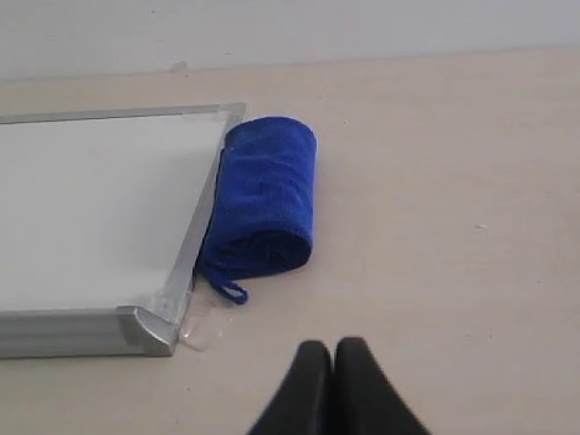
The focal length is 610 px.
From this photo, how wide is the cloth? (in metres) Format: JSON -> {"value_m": 0.07}
Guess how far the cloth is from the lens. (in metres) Format: JSON -> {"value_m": 0.40}
